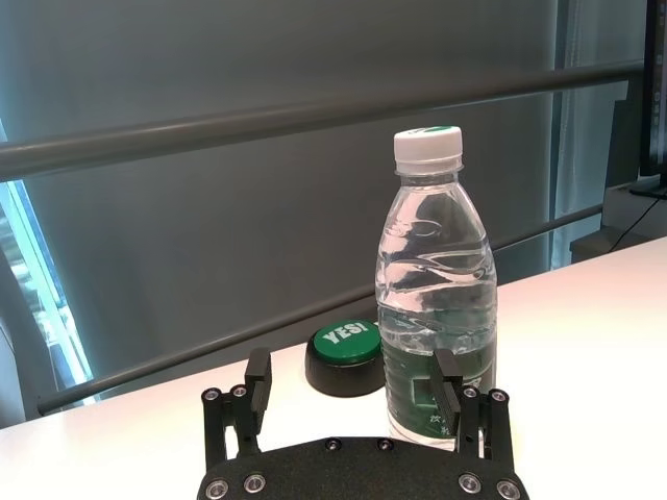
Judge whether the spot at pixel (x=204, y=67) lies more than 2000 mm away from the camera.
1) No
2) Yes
1)
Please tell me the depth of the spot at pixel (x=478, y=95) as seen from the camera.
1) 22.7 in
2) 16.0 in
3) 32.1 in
3)
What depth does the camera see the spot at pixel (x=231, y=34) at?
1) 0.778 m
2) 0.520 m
1)
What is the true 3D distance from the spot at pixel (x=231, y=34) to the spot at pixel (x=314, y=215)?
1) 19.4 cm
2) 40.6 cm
2)
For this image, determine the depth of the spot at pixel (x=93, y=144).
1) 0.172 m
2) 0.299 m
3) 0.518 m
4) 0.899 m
3)
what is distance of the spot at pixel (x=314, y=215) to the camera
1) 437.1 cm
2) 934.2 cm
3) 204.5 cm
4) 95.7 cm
4)
